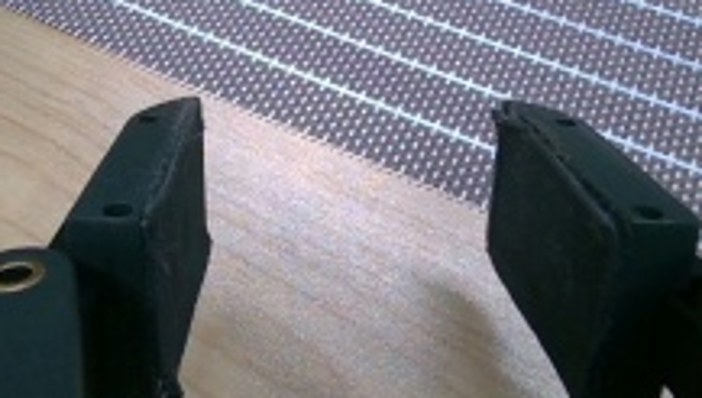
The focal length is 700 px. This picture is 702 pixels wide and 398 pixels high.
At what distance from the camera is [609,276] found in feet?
0.25

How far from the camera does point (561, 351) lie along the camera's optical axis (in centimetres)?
8.6

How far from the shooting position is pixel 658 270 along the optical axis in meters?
0.07

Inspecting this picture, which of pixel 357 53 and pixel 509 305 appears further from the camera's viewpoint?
pixel 357 53

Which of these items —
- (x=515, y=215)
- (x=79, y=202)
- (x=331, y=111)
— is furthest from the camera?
(x=331, y=111)

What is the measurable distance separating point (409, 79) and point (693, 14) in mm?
65

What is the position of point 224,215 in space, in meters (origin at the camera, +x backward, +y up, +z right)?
(-0.125, -0.003, -0.023)

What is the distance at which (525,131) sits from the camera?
0.305ft

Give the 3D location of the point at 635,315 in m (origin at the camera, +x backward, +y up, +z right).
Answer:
(-0.077, -0.012, 0.029)

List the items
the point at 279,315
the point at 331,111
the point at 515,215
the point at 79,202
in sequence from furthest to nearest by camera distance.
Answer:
1. the point at 331,111
2. the point at 279,315
3. the point at 515,215
4. the point at 79,202

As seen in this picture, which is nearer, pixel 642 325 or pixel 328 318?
pixel 642 325

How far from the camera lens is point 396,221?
126 millimetres

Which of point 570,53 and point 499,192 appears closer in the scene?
point 499,192

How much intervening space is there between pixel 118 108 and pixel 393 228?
5.9 centimetres

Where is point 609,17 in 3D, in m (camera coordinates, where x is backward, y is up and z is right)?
(-0.153, 0.039, 0.055)

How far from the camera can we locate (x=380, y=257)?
0.12 meters

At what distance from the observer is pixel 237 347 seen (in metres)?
0.11

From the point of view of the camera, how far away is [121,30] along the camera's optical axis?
5.72 inches

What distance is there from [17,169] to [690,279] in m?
0.11

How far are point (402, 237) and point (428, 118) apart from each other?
2.6 centimetres

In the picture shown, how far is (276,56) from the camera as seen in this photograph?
0.14 metres

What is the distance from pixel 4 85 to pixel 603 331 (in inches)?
4.71

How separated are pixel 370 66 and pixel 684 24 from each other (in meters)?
0.07
